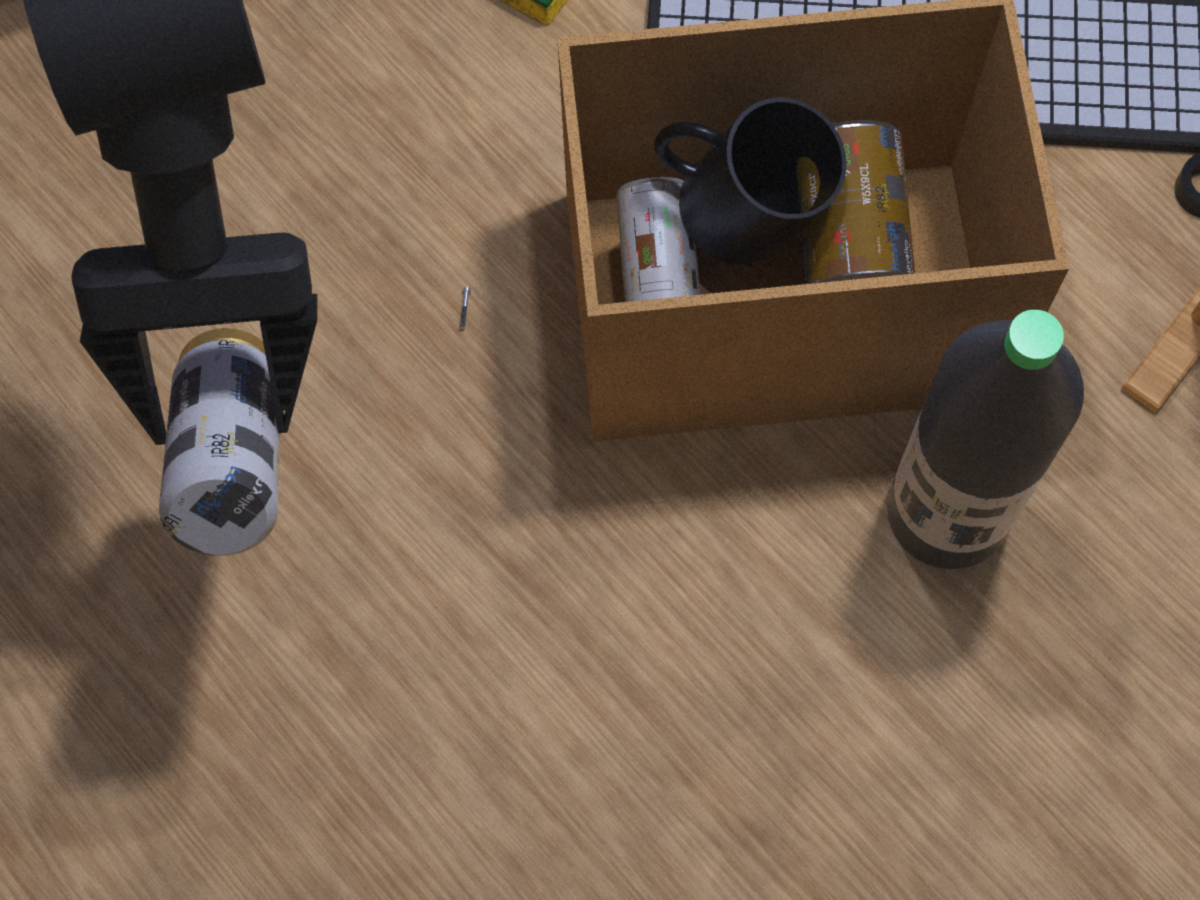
sensor-to-jar at (220, 446) distance = 110 centimetres
range offset the mug at (761, 174) behind the bottle at (984, 439) = 22 centimetres
the jar at (220, 446) ↔ the spot at (185, 456) distance = 2 centimetres
depth of the can at (859, 209) = 128 centimetres
the spot at (989, 463) camera range = 115 centimetres
